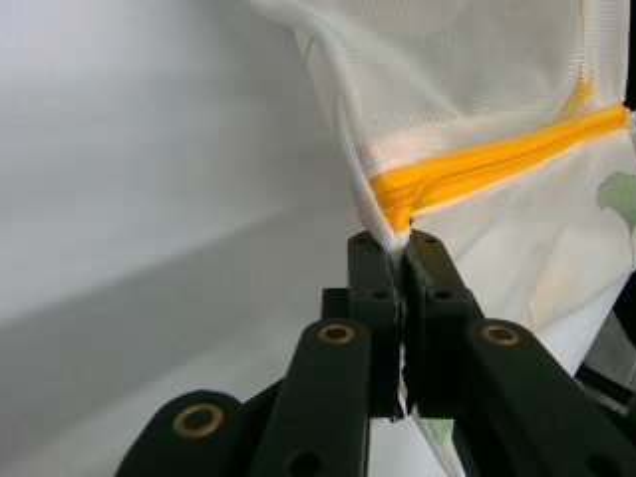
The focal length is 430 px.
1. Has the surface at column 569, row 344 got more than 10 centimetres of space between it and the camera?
yep
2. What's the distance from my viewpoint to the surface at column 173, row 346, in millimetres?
~121 millimetres
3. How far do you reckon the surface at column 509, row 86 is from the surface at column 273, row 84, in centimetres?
~10.3 centimetres
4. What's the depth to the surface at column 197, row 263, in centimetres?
~13.2 centimetres
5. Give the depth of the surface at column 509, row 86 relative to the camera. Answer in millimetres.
~184 millimetres
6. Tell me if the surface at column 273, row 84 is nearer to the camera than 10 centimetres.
nope
